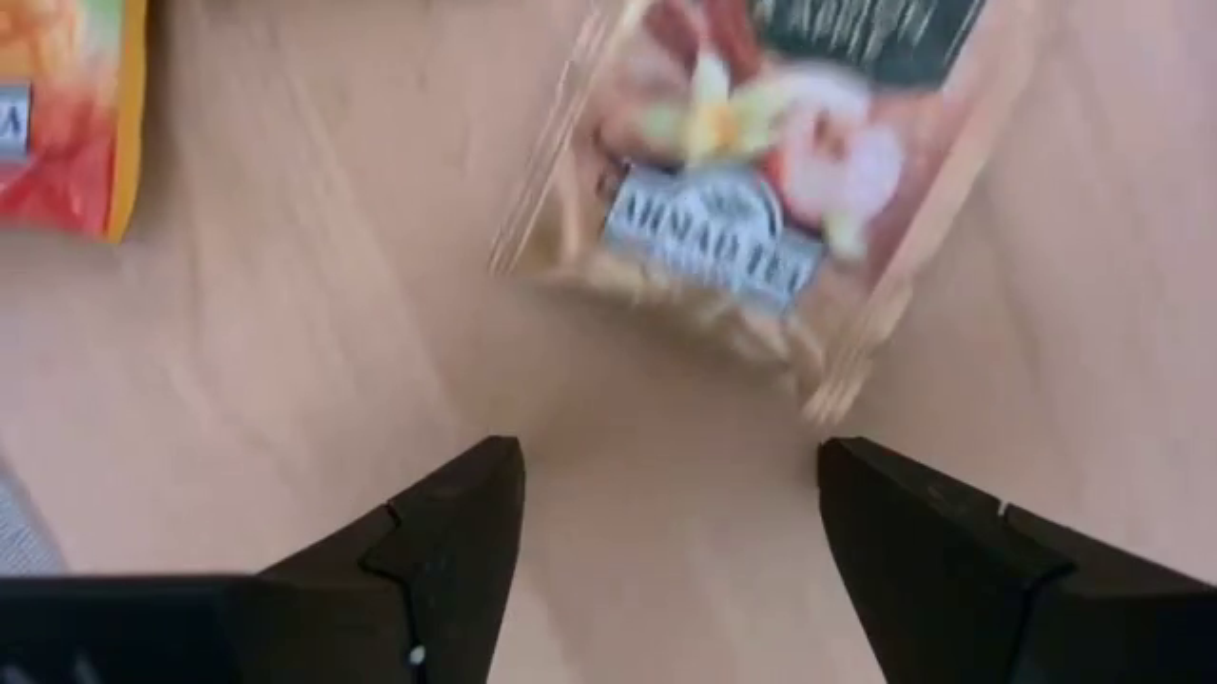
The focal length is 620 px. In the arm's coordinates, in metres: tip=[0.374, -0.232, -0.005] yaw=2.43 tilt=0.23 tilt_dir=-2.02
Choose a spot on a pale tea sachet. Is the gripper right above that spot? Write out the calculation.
Pale tea sachet: at (771, 160)
Where the gripper would land: (670, 450)
Offset right in the image ≈ 0.015 m
Offset up in the image ≈ 0.049 m
Image right, in the arm's axes = (cos(yaw), sin(yaw)) = (cos(2.43), sin(2.43)) = (-0.757, 0.653)
Image up, in the arm's axes = (-sin(yaw), cos(yaw)) = (-0.653, -0.757)
Move = offset right × image right + offset up × image up = 0.015 × (-0.757, 0.653) + 0.049 × (-0.653, -0.757) = (-0.043, -0.027) m
Target = tip + move = (0.374, -0.232) + (-0.043, -0.027) = (0.331, -0.259) m
Length of the move = √((-0.043)² + (-0.027)²) = 0.051 m
Lined up (within 0.02 m)? 0.051 ≥ 0.02, so no
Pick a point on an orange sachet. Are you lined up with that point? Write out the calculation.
Orange sachet: at (67, 103)
Where the gripper would land: (670, 450)
Offset right in the image ≈ -0.093 m
Offset up in the image ≈ 0.057 m
Image right, in the arm's axes = (cos(yaw), sin(yaw)) = (cos(2.43), sin(2.43)) = (-0.757, 0.653)
Image up, in the arm's axes = (-sin(yaw), cos(yaw)) = (-0.653, -0.757)
Move = offset right × image right + offset up × image up = -0.093 × (-0.757, 0.653) + 0.057 × (-0.653, -0.757) = (0.033, -0.104) m
Target = tip + move = (0.374, -0.232) + (0.033, -0.104) = (0.407, -0.336) m
Length of the move = √(0.033² + (-0.104)²) = 0.109 m
Lined up (within 0.02 m)? 0.109 ≥ 0.02, so no
